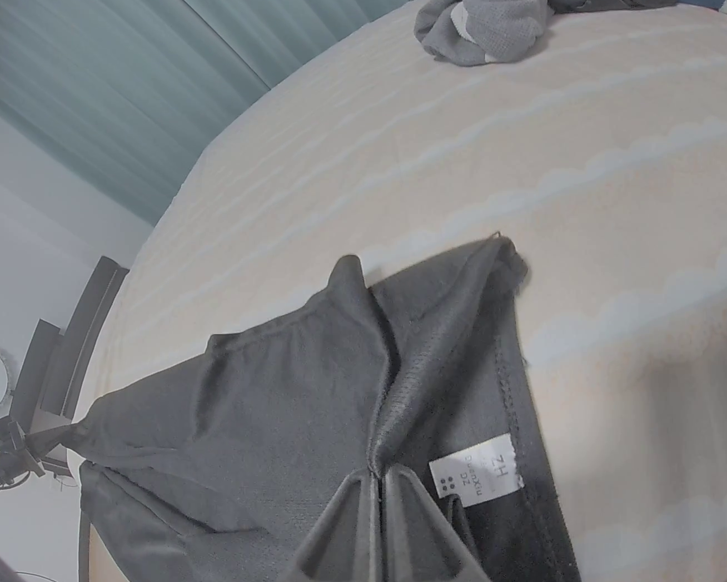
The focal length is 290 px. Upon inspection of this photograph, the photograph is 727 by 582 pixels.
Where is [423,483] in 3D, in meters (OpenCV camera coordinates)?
(0.022, 0.071, 0.092)

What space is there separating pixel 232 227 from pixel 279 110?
440 mm

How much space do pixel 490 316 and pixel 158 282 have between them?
56.8cm

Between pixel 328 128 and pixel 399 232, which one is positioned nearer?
pixel 399 232

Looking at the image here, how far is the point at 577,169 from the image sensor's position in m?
0.123

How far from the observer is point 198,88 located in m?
1.295

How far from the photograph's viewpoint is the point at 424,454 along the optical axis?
0.095 meters

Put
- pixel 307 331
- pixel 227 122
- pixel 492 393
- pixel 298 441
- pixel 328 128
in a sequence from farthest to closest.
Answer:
1. pixel 227 122
2. pixel 328 128
3. pixel 307 331
4. pixel 298 441
5. pixel 492 393

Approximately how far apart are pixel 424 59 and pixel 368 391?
390 millimetres

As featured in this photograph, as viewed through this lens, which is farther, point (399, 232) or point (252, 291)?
point (252, 291)

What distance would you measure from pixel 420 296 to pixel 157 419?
0.886 feet

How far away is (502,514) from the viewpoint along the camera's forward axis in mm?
74

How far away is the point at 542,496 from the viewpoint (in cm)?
7.0

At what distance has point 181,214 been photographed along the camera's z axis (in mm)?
673

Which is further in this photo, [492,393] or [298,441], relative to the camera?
[298,441]

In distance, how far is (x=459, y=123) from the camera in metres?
0.194

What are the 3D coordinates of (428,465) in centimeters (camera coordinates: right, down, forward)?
(2.4, 6.4, 9.3)

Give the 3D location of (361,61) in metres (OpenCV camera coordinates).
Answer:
(-0.006, -0.427, 0.464)

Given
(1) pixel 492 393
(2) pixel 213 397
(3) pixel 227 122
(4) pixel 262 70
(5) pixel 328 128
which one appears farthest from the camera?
(3) pixel 227 122

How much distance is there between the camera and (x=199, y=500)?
14.6 centimetres

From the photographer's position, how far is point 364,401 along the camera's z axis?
0.117 m

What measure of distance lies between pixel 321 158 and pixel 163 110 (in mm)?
1845

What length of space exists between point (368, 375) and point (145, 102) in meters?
2.116
